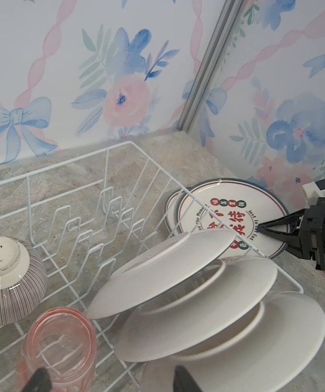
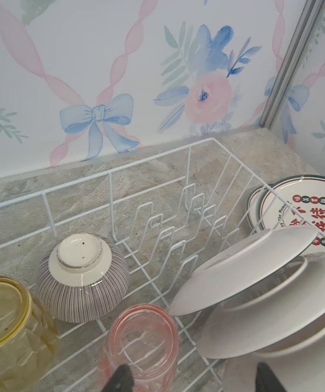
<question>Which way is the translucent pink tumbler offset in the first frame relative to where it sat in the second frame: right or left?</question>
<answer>left</answer>
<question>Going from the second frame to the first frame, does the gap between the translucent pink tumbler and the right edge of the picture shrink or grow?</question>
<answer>grow</answer>
